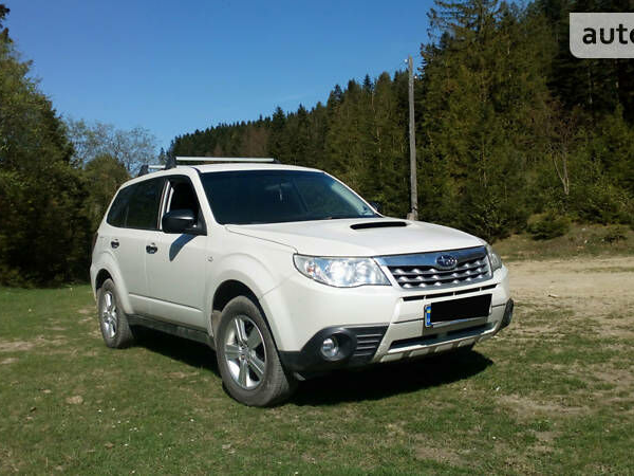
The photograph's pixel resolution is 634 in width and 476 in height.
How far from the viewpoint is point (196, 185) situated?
5.72 m

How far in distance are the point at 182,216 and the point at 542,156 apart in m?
23.6

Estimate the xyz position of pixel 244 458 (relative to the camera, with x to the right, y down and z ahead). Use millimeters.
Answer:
(-423, 1286, 3712)

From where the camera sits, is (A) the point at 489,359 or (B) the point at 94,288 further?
(B) the point at 94,288

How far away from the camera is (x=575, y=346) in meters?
6.18

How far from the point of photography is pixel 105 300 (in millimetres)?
7273

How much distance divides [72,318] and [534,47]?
37452 millimetres

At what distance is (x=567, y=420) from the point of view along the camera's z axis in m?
4.09

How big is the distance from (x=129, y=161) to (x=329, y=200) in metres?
55.2

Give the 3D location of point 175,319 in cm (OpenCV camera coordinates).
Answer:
(-128, 74, 577)

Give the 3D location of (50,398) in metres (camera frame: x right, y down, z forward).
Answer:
(-2.20, 1.32, 5.23)

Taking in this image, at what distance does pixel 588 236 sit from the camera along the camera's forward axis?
788 inches

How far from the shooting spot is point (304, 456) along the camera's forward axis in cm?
372

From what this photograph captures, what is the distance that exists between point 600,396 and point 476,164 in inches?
793

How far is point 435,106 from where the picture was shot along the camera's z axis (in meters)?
34.5

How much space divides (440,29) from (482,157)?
17.4 metres

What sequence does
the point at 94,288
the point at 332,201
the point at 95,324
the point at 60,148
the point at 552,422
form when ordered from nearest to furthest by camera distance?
the point at 552,422 < the point at 332,201 < the point at 94,288 < the point at 95,324 < the point at 60,148

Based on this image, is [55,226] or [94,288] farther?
[55,226]

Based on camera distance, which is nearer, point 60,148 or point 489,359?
point 489,359

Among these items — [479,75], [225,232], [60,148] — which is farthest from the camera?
[60,148]

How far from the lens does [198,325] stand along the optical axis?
17.8 ft

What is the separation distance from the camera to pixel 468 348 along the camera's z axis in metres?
5.95

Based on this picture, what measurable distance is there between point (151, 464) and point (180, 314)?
2.11 meters
